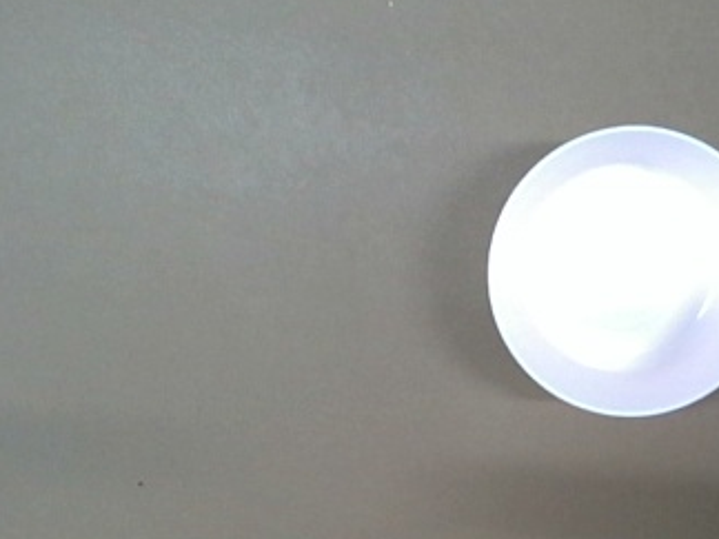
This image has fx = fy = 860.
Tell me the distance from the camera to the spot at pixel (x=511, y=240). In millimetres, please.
378 millimeters
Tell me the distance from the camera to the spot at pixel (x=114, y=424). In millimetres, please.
438 millimeters
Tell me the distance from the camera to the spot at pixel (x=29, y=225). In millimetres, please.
440 millimeters
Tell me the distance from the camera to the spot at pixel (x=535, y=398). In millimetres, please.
399 millimeters
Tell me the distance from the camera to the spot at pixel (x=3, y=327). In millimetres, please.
446 millimeters
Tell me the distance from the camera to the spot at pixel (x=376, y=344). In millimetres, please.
412 millimeters
